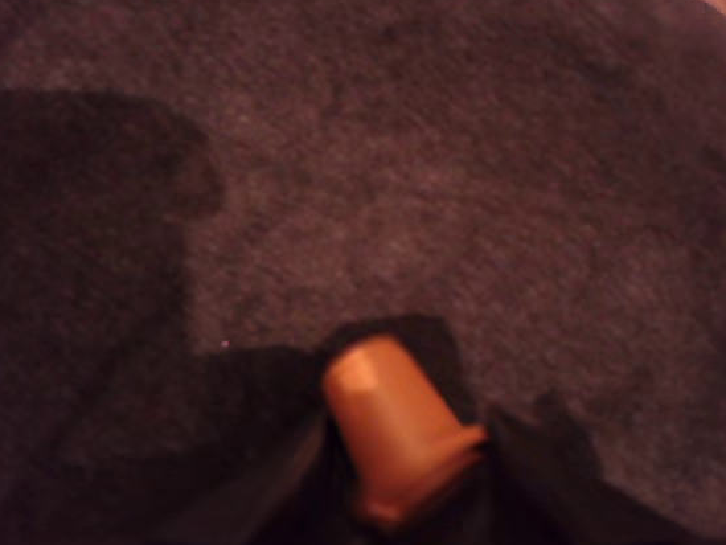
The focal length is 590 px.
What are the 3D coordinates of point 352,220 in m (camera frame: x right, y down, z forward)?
(-0.003, -0.013, 0.149)

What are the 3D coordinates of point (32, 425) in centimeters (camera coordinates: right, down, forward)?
(-6.4, 3.0, 11.7)

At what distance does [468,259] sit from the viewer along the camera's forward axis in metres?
0.151

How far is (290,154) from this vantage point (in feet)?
0.501

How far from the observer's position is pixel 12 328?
12.2 cm

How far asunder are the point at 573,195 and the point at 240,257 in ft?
0.307

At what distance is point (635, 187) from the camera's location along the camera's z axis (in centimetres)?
17.2

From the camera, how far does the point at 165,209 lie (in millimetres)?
139

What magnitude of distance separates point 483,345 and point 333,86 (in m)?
0.080

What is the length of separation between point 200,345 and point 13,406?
0.036m

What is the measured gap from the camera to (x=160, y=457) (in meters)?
0.119

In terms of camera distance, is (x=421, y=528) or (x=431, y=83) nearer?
(x=421, y=528)

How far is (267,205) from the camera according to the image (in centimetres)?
14.5

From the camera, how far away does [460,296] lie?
0.147 m

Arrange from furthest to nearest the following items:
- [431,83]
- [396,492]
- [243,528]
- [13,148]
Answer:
[431,83] > [13,148] > [396,492] > [243,528]

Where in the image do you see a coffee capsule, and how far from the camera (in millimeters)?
(389, 427), 114 millimeters

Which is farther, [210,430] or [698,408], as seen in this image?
[698,408]

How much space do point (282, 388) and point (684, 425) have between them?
0.100 meters
